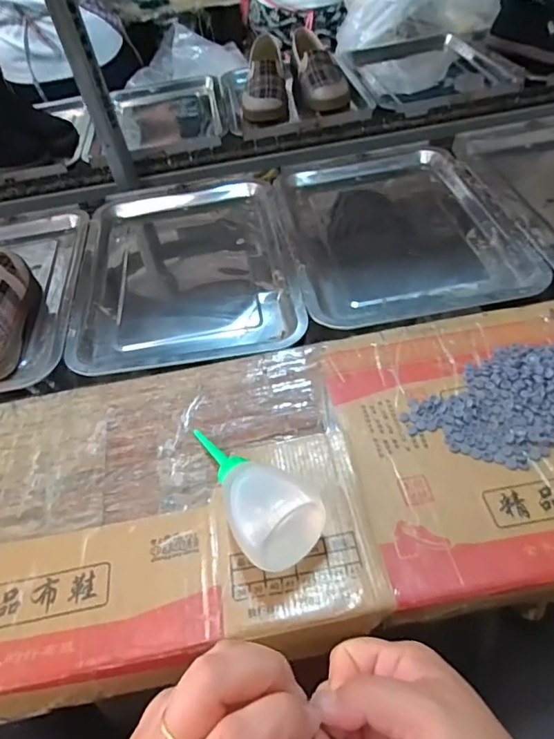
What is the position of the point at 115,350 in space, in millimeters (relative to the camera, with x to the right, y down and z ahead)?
(-184, -22, 554)

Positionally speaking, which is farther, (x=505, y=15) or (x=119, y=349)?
(x=505, y=15)

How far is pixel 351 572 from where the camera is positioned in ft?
1.174

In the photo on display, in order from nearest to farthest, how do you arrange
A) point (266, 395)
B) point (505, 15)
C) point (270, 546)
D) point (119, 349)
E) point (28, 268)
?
1. point (270, 546)
2. point (266, 395)
3. point (119, 349)
4. point (28, 268)
5. point (505, 15)

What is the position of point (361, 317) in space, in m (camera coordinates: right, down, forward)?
(0.092, -0.057, 0.528)

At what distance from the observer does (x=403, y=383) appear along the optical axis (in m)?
0.463

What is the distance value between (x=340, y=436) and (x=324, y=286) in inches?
8.36

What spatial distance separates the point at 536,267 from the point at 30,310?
601mm

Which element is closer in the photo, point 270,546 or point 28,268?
point 270,546

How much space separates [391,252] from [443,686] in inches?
19.89

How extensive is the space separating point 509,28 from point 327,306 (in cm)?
94.1

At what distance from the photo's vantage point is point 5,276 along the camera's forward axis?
0.596 m

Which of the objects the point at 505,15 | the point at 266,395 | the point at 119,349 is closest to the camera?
the point at 266,395

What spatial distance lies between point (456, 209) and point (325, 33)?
49.99 inches

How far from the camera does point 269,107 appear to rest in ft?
3.082

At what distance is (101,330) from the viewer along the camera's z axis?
1.872 ft

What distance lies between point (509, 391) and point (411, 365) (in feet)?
0.297

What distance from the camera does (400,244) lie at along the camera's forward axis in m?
0.643

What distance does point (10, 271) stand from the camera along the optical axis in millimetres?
611

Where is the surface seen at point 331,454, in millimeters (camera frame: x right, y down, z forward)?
(48, 74, 425)

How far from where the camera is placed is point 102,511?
1.365 feet

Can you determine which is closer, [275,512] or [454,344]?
[275,512]

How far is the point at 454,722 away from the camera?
8.84 inches
